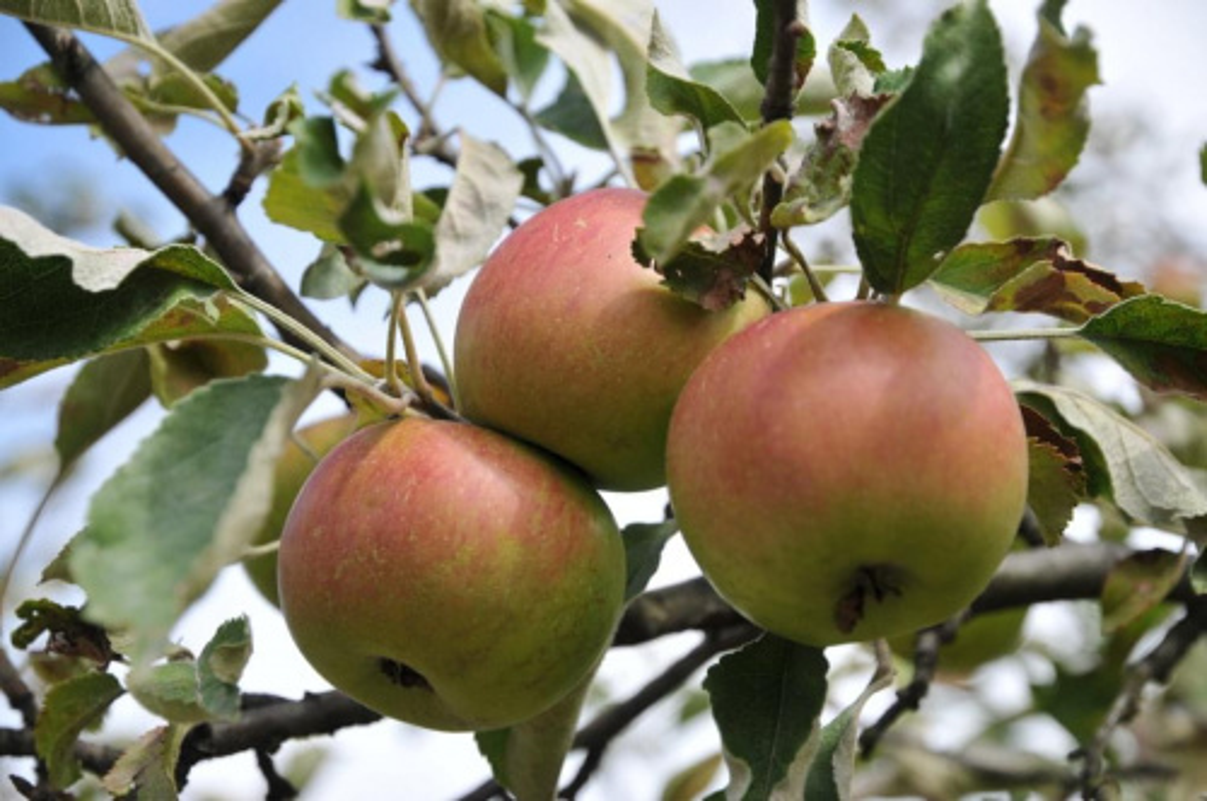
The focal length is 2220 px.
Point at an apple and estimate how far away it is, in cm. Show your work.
Pixel: (846, 471)
Edge pixels: (672, 486), (1024, 457)
Size in the image = √((1024 - 672)² + (486 - 457)²) = 353 px
Actual size ≈ 7.0 cm
Depth = focal length · actual size / size in the image = 2220 · 7.0 / 353 = 44.0 cm
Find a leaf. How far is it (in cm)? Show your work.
Pixel: (184, 505)
Edge pixels: (100, 623), (276, 377)
Size in the image = √((276 - 100)² + (623 - 377)²) = 302 px
Actual size ≈ 5.6 cm
Depth = focal length · actual size / size in the image = 2220 · 5.6 / 302 = 41.2 cm
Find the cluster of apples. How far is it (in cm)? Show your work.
Pixel: (648, 399)
Edge pixels: (278, 558), (1010, 406)
Size in the image = √((1010 - 278)² + (558 - 406)²) = 748 px
Actual size ≈ 15.7 cm
Depth = focal length · actual size / size in the image = 2220 · 15.7 / 748 = 46.6 cm
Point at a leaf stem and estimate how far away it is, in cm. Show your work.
Pixel: (302, 334)
Edge pixels: (237, 293), (372, 379)
Size in the image = √((372 - 237)² + (379 - 293)²) = 160 px
Actual size ≈ 3.7 cm
Depth = focal length · actual size / size in the image = 2220 · 3.7 / 160 = 51.3 cm
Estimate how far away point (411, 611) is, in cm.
46.0
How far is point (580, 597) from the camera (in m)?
0.481
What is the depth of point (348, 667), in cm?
48.3
